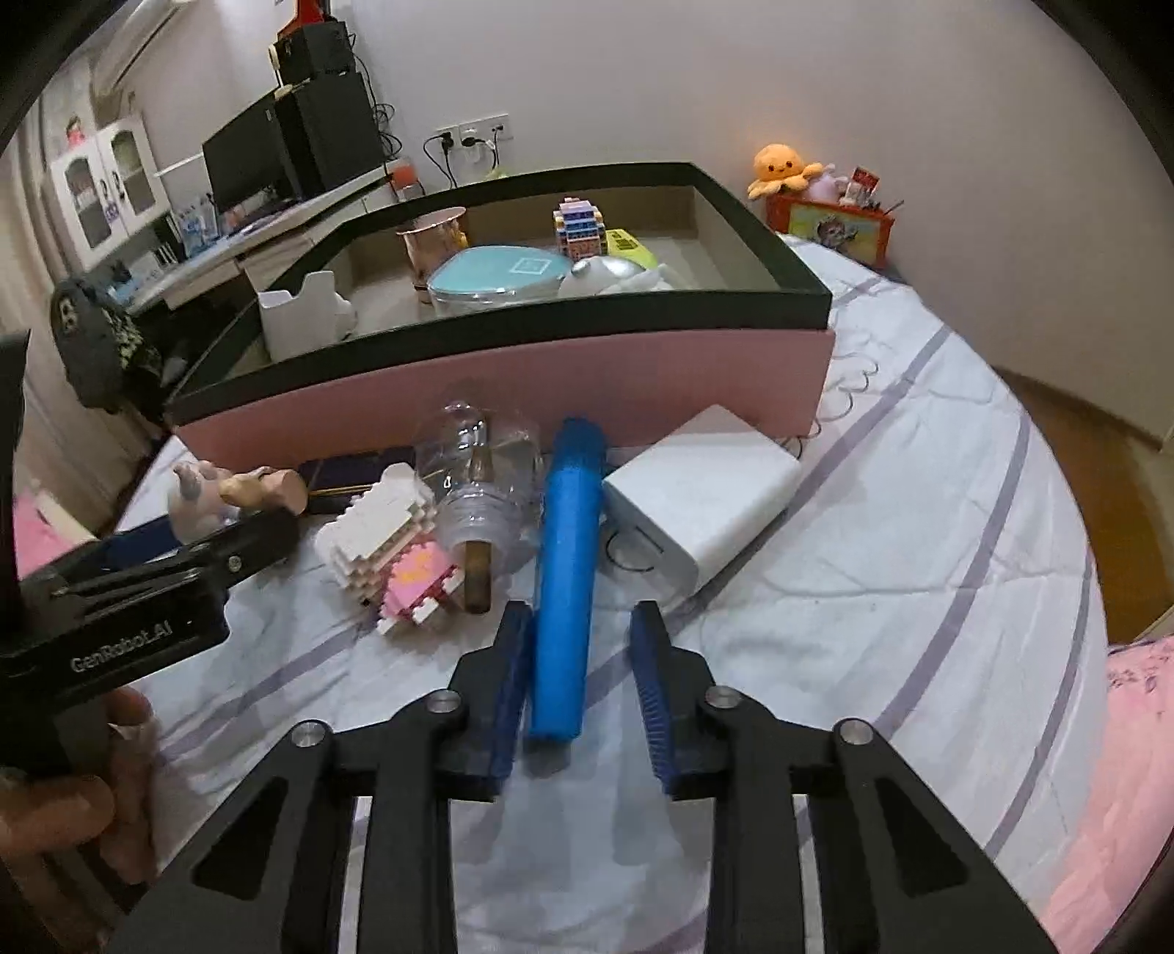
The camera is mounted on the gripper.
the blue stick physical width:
1.3 cm
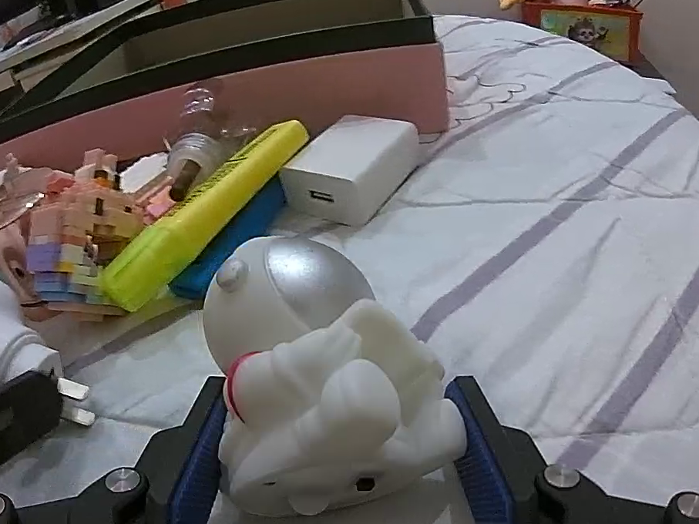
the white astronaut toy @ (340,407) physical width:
4.1 cm
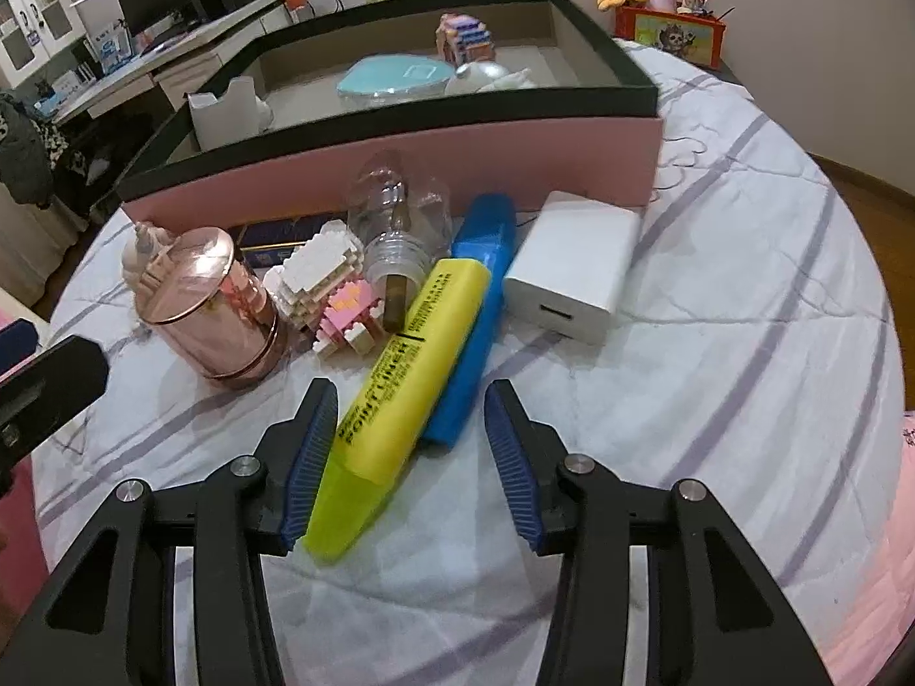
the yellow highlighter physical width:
2.1 cm
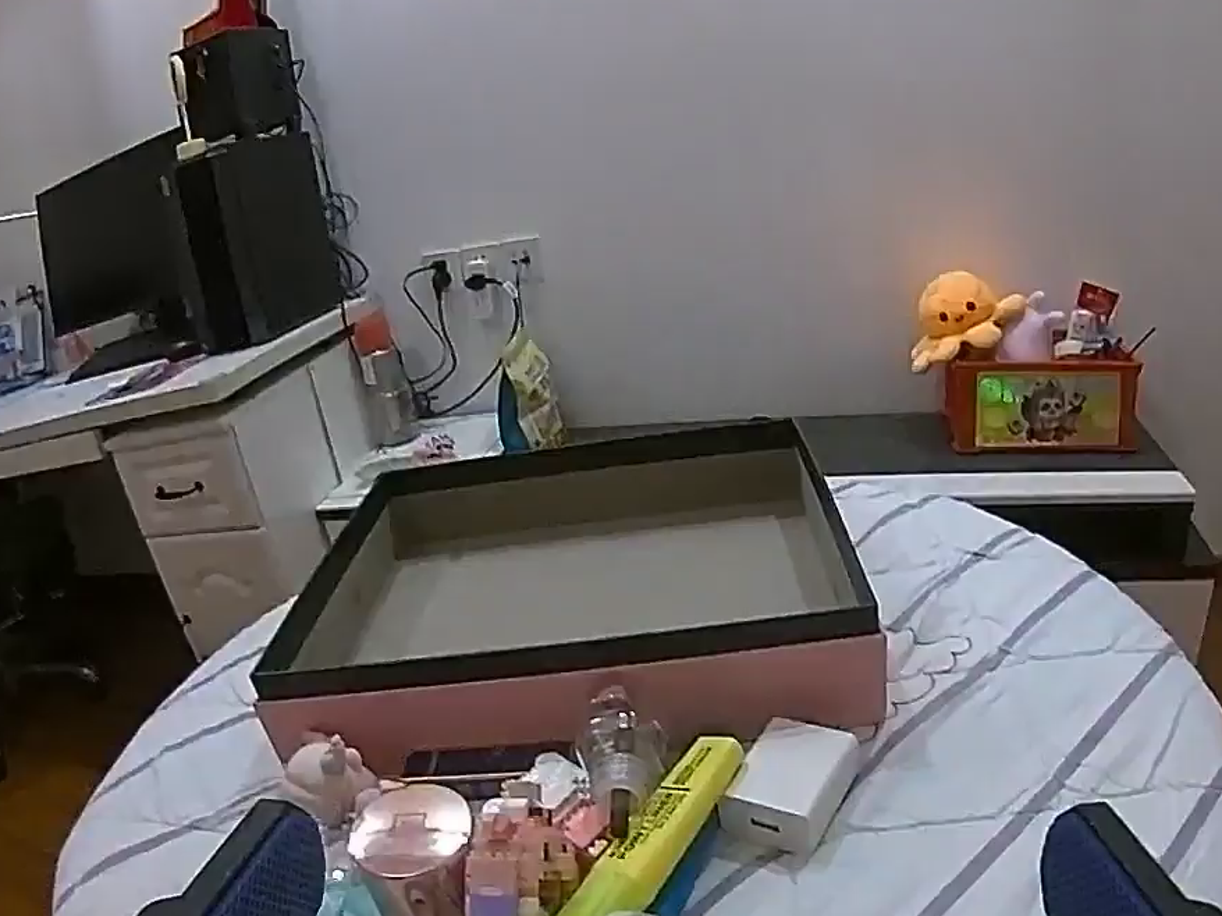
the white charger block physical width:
4.0 cm
